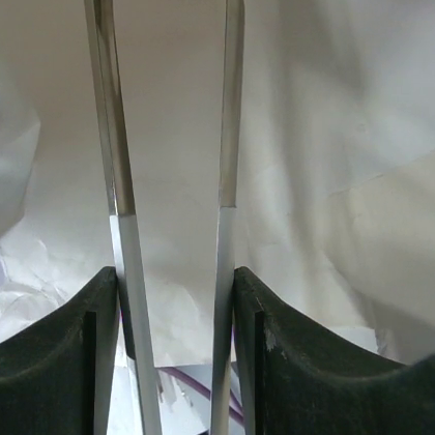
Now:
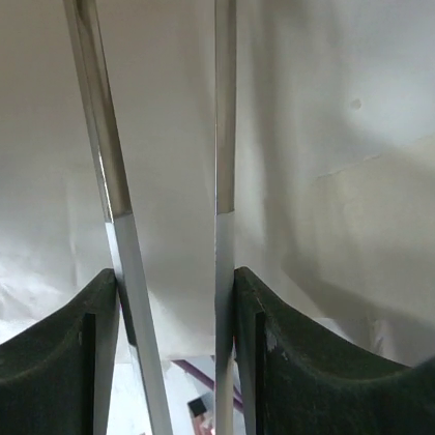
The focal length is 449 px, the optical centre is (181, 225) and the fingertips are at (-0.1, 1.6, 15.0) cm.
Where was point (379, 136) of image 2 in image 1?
[383, 156]
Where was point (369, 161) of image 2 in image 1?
[374, 179]
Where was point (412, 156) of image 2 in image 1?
[412, 173]
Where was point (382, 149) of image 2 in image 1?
[386, 168]
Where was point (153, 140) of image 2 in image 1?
[182, 157]
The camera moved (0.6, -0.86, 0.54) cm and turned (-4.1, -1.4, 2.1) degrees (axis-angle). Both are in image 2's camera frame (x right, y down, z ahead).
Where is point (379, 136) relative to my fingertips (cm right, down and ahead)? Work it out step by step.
Same point in image 1: (383, 156)
Lens distortion: small
Corrected for the turn = (383, 156) rotated by (4.1, 1.4, -2.1) degrees = (396, 114)
Shift in y = 114 - 136 = -22 px
Pixels from centre = 114 - 225 = -111 px
Depth = (focal length * move down - pixels from centre * move ahead) / shift = (449 * (-0.86) - (-111) * 0.54) / (-22) = (-386.14 - (-59.94)) / (-22) = -326.2 / (-22) = 14.8 cm
Right of the camera = (x - centre x) * depth / focal length = (379 - 181) * 14.8 / 449 = 6.5 cm
Down from the camera = (y - centre y) * depth / focal length = (136 - 225) * 14.8 / 449 = -2.9 cm
Offset = (right, down, depth) - fingertips = (6.5, -2.9, 14.8) - (-0.1, 1.6, 15.0) = (6.6, -4.5, -0.2) cm
Would the fingertips close on that exact spot? no
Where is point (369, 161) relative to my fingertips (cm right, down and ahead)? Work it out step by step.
Same point in image 1: (374, 179)
Lens distortion: small
Corrected for the turn = (374, 179) rotated by (4.1, 1.4, -2.1) degrees = (387, 138)
Shift in y = 138 - 161 = -23 px
Pixels from centre = 138 - 225 = -87 px
Depth = (focal length * move down - pixels from centre * move ahead) / shift = (449 * (-0.86) - (-87) * 0.54) / (-23) = (-386.14 - (-46.98)) / (-23) = -339.16 / (-23) = 14.7 cm
Right of the camera = (x - centre x) * depth / focal length = (369 - 181) * 14.7 / 449 = 6.2 cm
Down from the camera = (y - centre y) * depth / focal length = (161 - 225) * 14.7 / 449 = -2.1 cm
Offset = (right, down, depth) - fingertips = (6.2, -2.1, 14.7) - (-0.1, 1.6, 15.0) = (6.3, -3.7, -0.3) cm
Would the fingertips close on that exact spot? no
